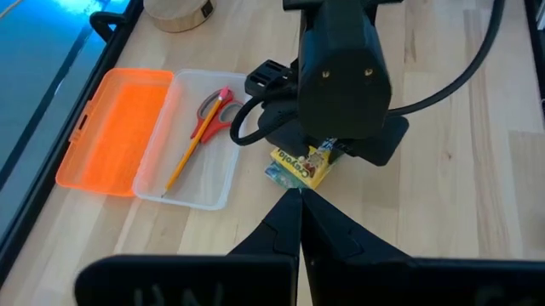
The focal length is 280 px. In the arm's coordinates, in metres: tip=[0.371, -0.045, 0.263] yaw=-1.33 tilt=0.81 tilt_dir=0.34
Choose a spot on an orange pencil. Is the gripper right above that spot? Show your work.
Orange pencil: at (186, 157)
Where the gripper would land: (304, 264)
Gap right in the picture: about -0.169 m
Gap up in the picture: about 0.149 m
Picture right, in the arm's axes = (cos(yaw), sin(yaw)) = (cos(-1.33), sin(-1.33)) = (0.238, -0.971)
Picture up, in the arm's axes = (-sin(yaw), cos(yaw)) = (0.971, 0.238)
Move = gap right * picture right + gap up * picture up = -0.169 * (0.238, -0.971) + 0.149 * (0.971, 0.238) = (0.104, 0.200) m
Goal = tip + move = (0.371, -0.045) + (0.104, 0.200) = (0.475, 0.155) m
Distance to move = sqrt(0.104^2 + 0.200^2) = 0.225 m
Lined up (within 0.02 m)? 0.225 >= 0.02, so no
